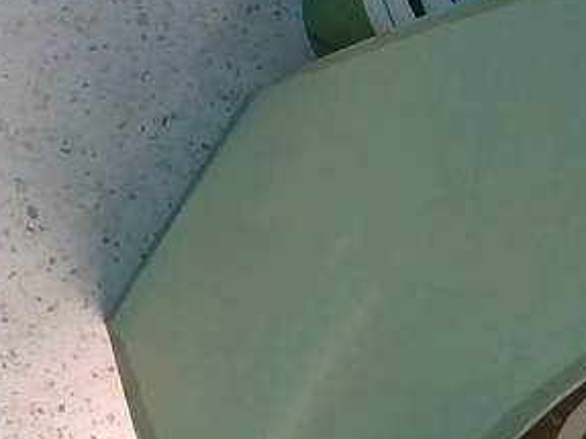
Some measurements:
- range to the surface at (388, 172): 13.8 centimeters
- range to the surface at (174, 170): 32.0 centimeters
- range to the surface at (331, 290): 12.9 centimeters
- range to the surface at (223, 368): 15.4 centimeters
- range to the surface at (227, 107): 32.4 centimeters
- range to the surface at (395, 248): 11.7 centimeters
